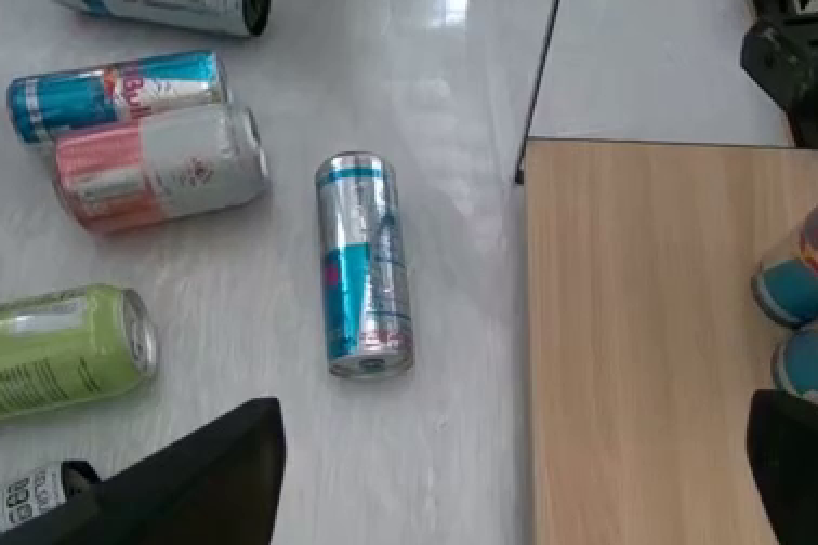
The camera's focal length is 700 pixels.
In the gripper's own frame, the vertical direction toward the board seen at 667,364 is down.
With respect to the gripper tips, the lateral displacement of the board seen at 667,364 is 12 cm right.
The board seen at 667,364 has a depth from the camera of 41 cm.
